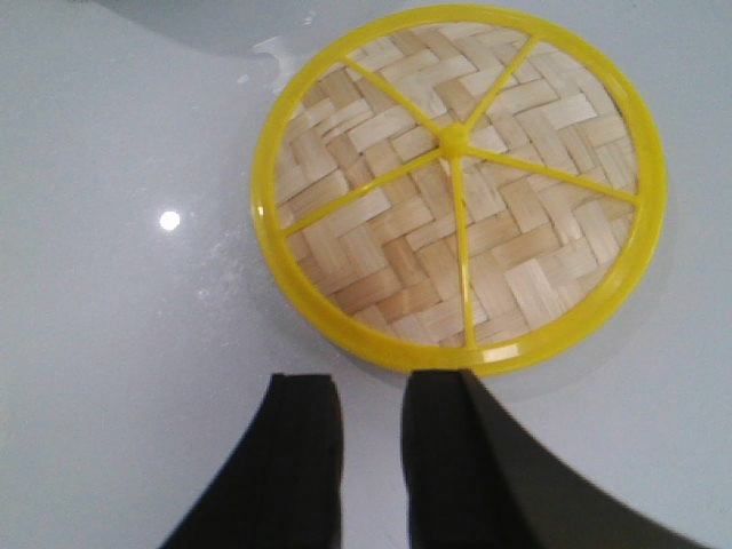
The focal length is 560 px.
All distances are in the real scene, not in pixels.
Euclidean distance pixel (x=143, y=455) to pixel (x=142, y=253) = 11.0 centimetres.
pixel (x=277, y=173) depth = 30.8 centimetres.
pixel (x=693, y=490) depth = 26.3 centimetres.
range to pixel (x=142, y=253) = 32.3 centimetres.
